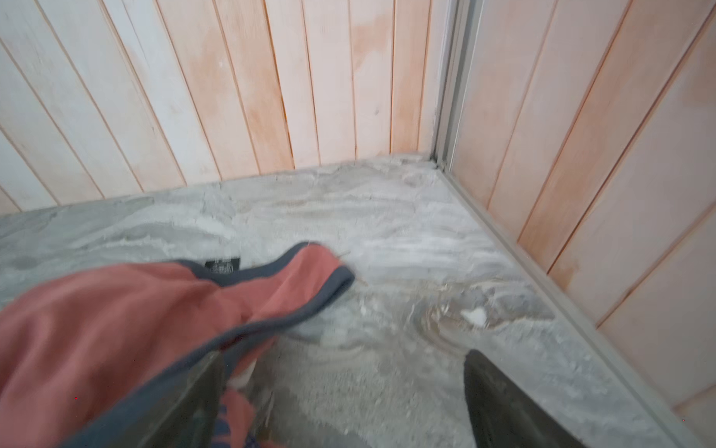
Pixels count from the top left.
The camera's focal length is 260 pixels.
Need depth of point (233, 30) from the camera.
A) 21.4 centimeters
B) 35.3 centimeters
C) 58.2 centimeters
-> B) 35.3 centimeters
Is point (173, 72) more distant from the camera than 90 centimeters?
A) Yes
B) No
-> B) No
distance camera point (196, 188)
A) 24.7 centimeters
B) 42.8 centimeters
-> B) 42.8 centimeters
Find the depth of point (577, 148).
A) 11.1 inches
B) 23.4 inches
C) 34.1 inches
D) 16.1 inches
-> A) 11.1 inches
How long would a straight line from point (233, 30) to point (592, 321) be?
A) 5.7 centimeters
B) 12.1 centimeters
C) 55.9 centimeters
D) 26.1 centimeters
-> C) 55.9 centimeters
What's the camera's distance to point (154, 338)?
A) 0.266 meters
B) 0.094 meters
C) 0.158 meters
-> C) 0.158 meters
